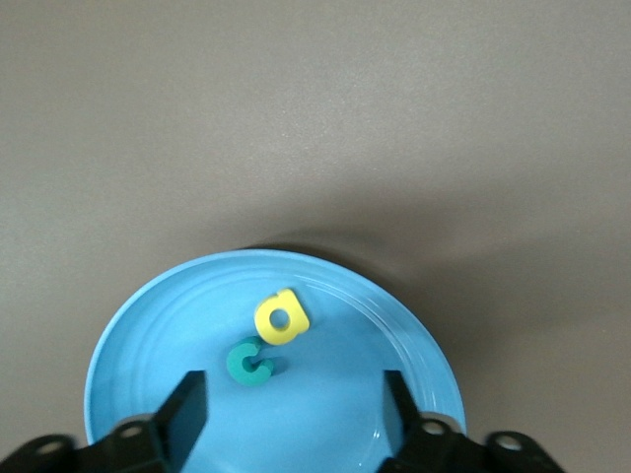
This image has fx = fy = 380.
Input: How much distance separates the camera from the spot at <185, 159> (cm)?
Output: 19.8
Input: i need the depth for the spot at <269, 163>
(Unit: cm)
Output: 19.4
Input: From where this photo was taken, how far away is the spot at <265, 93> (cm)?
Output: 18.8
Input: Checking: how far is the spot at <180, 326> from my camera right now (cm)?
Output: 20.8
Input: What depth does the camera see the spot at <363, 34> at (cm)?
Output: 17.9
